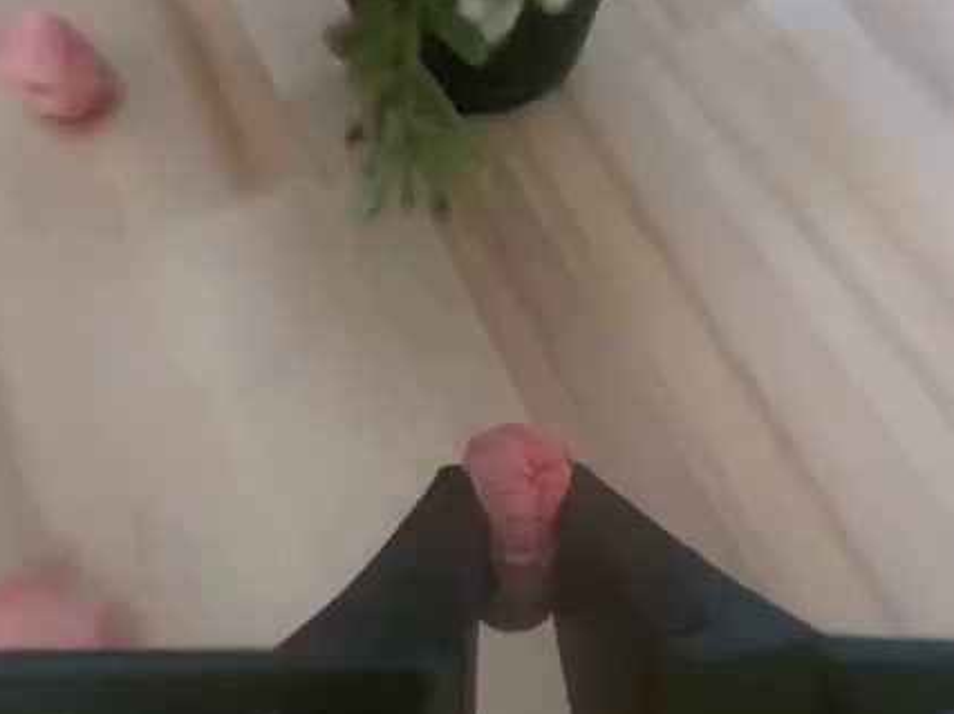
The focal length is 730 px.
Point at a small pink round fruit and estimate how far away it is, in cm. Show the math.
Pixel: (45, 66)
Opposite edges: (20, 102), (85, 38)
Size in pixels = √((85 - 20)² + (102 - 38)²) = 91 px
Actual size ≈ 2.7 cm
Depth = focal length × actual size / size in pixels = 730 × 2.7 / 91 = 21.7 cm
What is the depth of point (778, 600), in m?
0.158
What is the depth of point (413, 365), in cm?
18.0
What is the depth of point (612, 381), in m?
0.176
